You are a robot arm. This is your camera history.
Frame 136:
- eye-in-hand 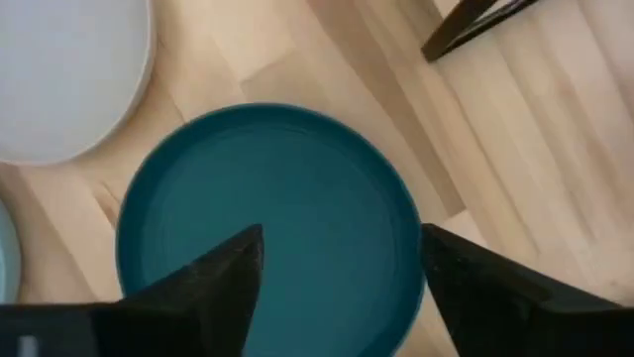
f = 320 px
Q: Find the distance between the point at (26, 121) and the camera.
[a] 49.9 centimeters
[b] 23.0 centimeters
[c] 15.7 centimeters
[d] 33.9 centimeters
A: b
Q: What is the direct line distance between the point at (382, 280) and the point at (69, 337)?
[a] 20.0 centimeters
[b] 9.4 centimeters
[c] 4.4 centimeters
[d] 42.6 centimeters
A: a
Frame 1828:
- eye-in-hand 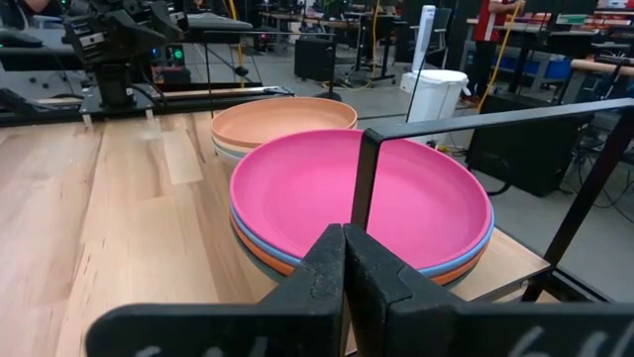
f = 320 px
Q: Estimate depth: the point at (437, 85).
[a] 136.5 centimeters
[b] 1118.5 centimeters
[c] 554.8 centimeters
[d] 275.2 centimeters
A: d
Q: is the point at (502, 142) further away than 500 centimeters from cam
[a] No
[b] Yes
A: a
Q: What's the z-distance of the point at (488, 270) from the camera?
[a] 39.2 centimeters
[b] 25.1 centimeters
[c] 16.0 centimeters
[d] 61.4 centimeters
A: b
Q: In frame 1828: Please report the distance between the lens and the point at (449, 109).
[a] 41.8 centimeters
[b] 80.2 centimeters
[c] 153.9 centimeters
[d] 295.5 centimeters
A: d
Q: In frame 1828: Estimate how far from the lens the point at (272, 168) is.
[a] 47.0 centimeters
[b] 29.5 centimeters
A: b
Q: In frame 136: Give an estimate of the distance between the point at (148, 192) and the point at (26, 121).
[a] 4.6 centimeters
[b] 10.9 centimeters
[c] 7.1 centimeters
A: b
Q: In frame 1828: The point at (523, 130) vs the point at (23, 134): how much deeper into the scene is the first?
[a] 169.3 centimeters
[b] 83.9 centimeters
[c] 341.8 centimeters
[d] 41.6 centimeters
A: a
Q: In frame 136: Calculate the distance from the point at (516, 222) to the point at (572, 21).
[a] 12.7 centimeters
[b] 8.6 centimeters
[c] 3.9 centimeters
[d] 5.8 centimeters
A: a
